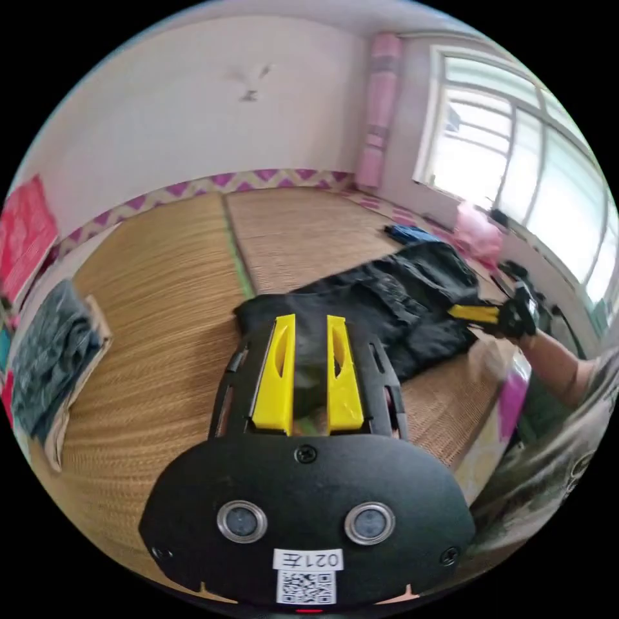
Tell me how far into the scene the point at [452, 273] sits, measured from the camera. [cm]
74.7 cm
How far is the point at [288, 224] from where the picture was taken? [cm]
107.5 cm
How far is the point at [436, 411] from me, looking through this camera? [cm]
35.0 cm
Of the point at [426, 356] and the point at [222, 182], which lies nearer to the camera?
The point at [426, 356]
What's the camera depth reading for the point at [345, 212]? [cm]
143.3 cm
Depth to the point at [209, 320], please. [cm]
47.2 cm
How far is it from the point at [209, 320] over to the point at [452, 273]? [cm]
106.5 cm
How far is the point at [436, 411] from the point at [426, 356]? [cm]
14.7 cm
